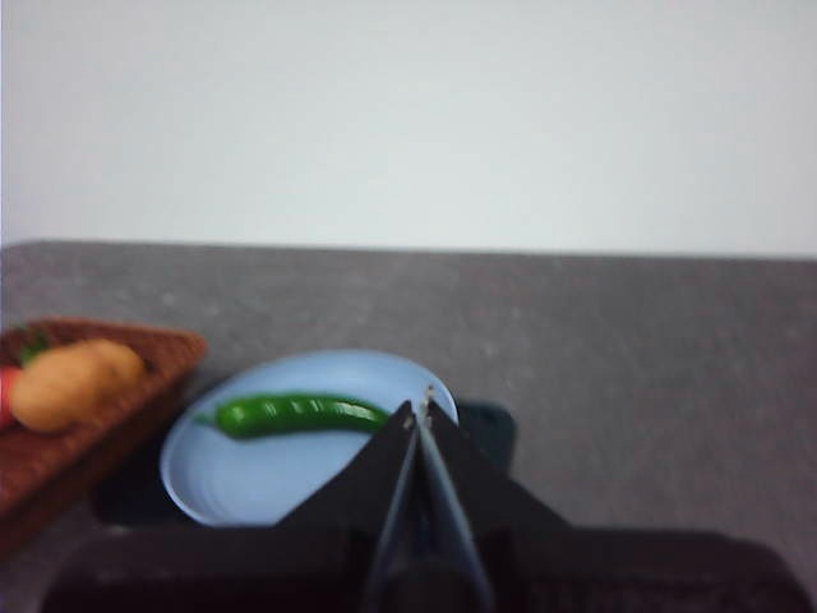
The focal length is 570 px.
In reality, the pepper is 0.03 meters wide.
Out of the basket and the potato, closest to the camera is the basket.
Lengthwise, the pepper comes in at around 0.12 meters.
